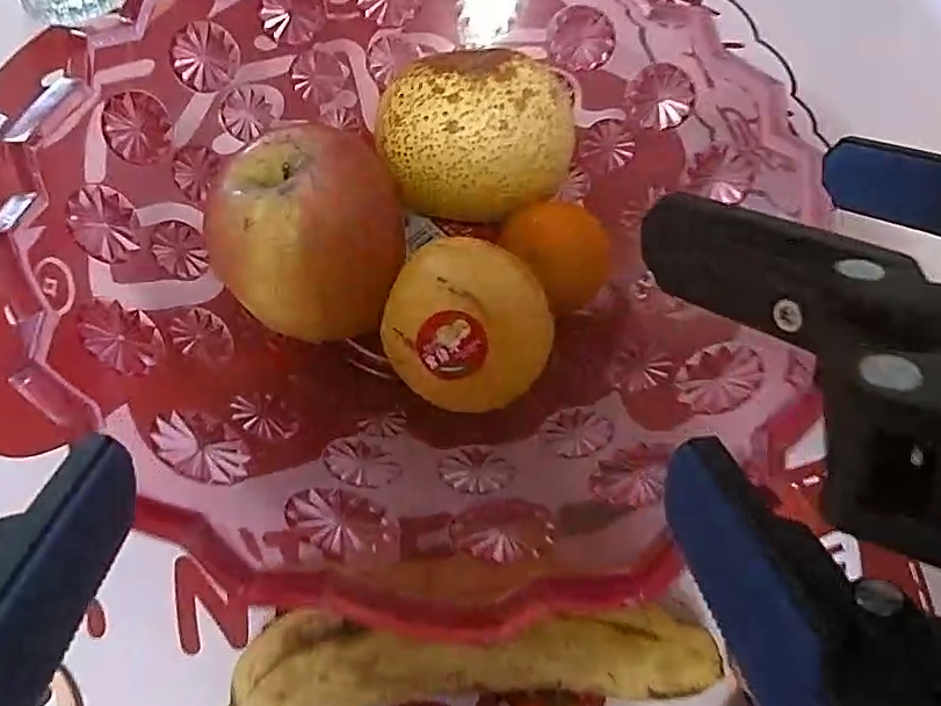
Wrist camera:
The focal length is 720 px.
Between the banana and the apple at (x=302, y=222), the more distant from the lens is the apple.
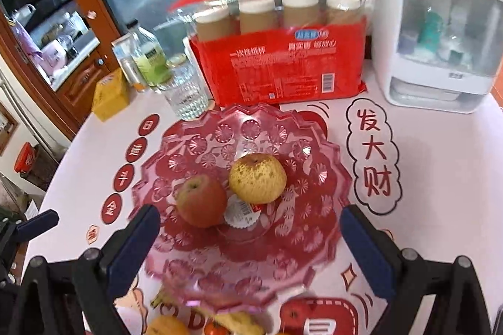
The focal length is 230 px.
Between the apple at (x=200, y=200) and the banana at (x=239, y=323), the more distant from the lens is the apple.
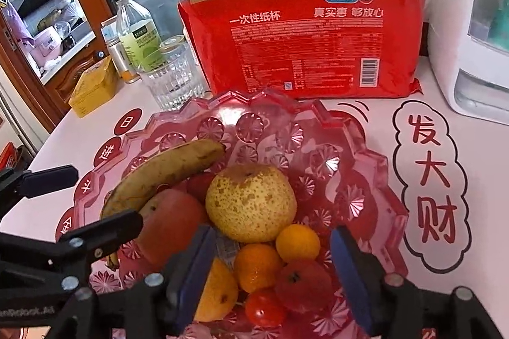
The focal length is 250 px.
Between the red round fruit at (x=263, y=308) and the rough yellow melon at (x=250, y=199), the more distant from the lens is the rough yellow melon.
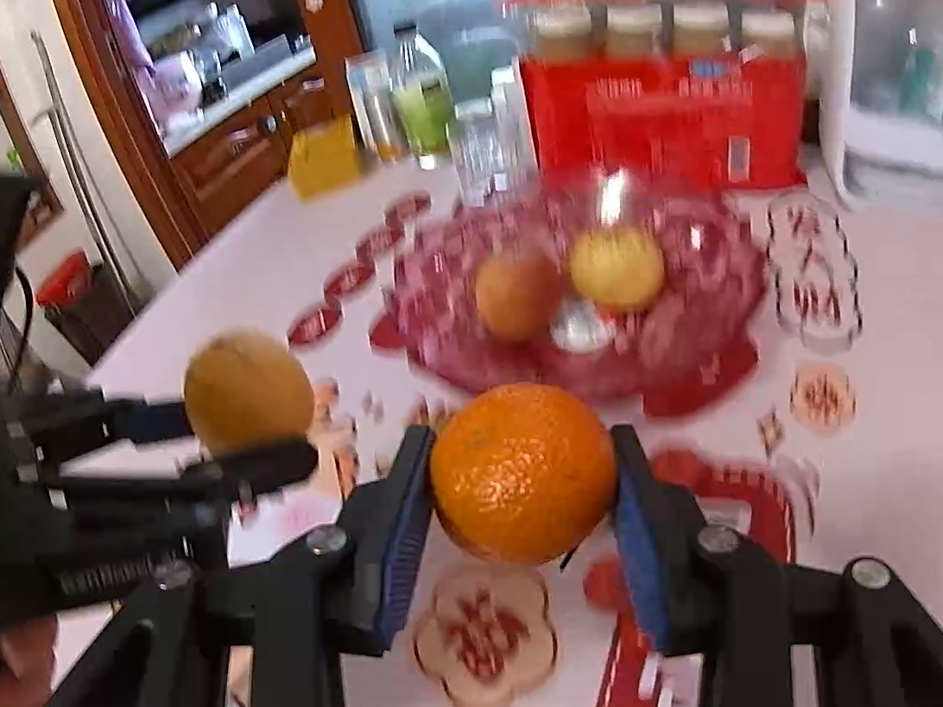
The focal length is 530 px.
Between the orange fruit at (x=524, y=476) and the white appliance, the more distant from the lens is the white appliance.
